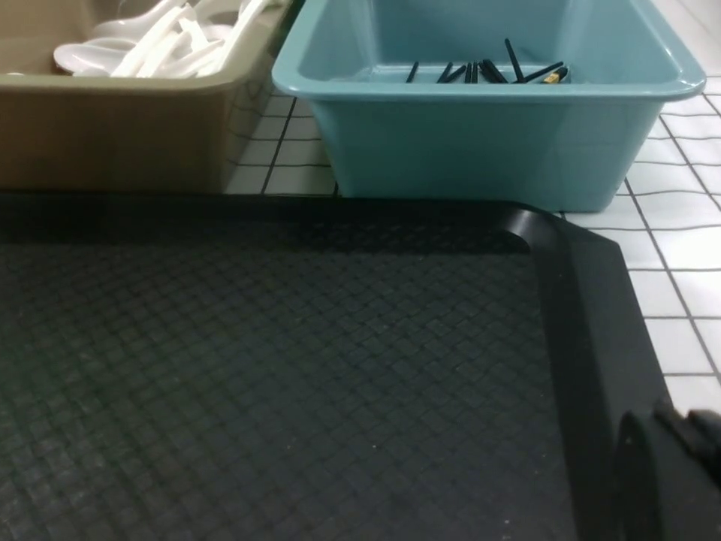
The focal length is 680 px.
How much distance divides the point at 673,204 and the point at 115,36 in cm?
47.3

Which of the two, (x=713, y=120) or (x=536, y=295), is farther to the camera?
(x=713, y=120)

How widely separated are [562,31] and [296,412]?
1.425ft

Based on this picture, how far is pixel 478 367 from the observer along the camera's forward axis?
1.035 feet

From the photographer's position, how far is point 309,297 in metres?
0.37

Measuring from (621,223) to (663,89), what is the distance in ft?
0.31

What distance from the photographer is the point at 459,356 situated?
32.3 centimetres

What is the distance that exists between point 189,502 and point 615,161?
283 mm

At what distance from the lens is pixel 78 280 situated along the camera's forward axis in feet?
1.29

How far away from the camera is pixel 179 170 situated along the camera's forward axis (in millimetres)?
427

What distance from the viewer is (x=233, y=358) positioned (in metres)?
0.33

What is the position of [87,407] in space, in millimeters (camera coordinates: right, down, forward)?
(-120, 61, 315)

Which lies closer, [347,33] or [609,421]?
[609,421]

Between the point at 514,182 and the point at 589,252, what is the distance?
7.6 cm

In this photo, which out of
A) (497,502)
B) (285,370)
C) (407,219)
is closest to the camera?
(497,502)

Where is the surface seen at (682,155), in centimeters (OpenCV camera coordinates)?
(22.7, -8.1, 46.6)

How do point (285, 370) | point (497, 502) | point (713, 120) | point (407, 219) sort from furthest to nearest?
point (713, 120)
point (407, 219)
point (285, 370)
point (497, 502)

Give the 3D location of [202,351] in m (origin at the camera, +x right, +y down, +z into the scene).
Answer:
(-0.076, 0.039, 0.339)

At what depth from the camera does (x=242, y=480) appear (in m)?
0.28

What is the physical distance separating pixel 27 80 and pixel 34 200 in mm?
89

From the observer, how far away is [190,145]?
16.19 inches

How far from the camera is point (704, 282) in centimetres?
35.9

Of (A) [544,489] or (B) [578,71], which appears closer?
(A) [544,489]
